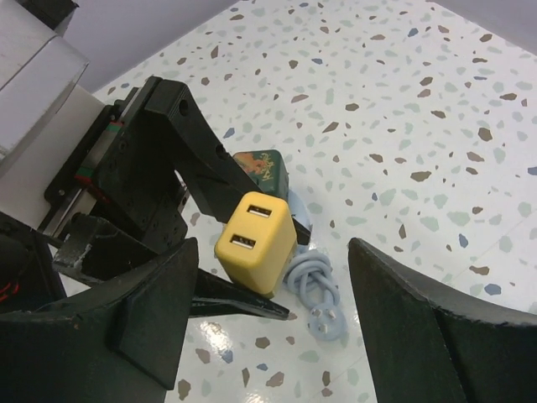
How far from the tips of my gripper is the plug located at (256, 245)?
That's about 0.8 cm.
